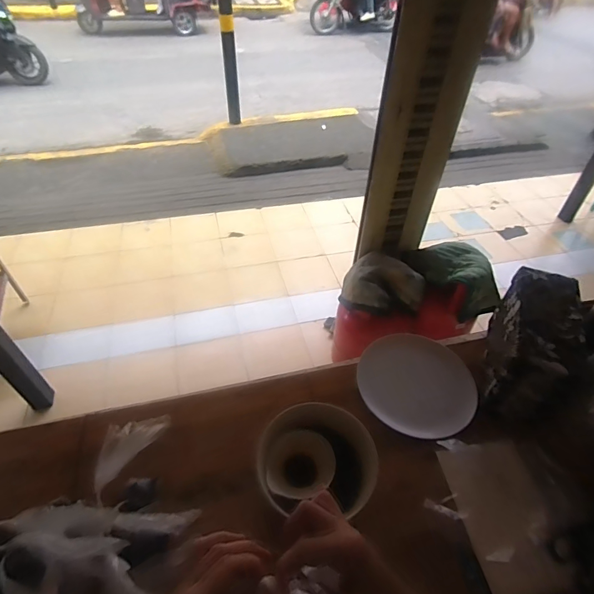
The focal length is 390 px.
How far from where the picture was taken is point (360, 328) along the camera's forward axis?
1.432 metres

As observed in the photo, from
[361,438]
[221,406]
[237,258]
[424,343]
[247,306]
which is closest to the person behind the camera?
[361,438]

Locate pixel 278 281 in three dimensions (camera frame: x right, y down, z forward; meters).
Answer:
(-0.100, -0.088, 2.154)

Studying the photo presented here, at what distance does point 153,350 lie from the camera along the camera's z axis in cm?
178.3

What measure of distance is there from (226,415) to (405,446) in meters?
0.314

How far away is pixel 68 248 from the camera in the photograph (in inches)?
93.88

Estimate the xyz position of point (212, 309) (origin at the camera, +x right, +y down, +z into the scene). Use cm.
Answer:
(-43.1, 6.4, 199.1)

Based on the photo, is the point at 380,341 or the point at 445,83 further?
the point at 445,83

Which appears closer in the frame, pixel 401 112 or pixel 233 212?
pixel 401 112

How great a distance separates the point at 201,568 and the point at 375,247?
4.278 ft

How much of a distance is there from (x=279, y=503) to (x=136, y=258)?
205.4 cm

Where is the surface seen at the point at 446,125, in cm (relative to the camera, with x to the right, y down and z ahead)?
(46.4, -53.4, 121.0)

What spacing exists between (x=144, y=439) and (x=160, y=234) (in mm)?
1995

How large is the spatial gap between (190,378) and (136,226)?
118.9 cm

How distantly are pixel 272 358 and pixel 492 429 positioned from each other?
1201 millimetres

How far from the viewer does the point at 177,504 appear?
59.7 centimetres

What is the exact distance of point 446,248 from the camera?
1.455 m

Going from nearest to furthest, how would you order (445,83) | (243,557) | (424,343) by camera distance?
(243,557)
(424,343)
(445,83)

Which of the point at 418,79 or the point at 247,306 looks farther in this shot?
the point at 247,306

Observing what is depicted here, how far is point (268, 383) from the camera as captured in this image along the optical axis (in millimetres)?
740

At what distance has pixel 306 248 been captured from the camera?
7.726ft

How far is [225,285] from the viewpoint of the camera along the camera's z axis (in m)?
2.182

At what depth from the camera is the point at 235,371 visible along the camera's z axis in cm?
175.4
